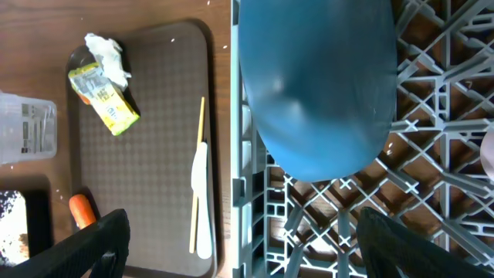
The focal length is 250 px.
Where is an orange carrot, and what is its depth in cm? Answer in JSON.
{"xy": [79, 205], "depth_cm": 44.8}
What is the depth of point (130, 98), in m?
0.429
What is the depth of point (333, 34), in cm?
13.3
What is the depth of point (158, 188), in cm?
41.2
